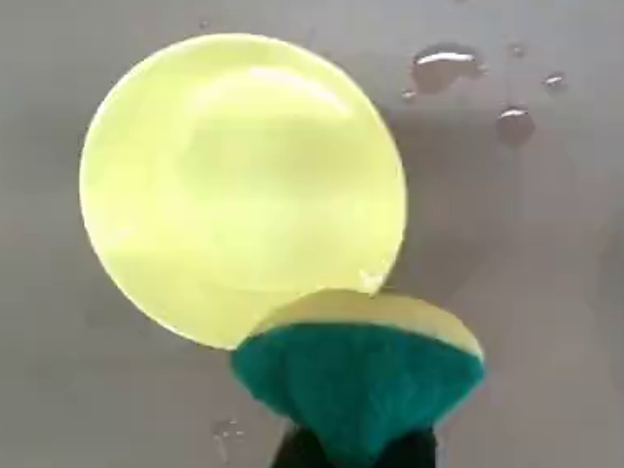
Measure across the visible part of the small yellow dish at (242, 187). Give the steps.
Actual span ~ 11.9 cm
Edges: (90, 240), (384, 124)
Apparent span = sqrt((384 - 90)**2 + (240 - 124)**2) = 316 px
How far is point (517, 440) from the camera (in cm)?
32.0
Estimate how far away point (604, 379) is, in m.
0.31
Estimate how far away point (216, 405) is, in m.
0.31
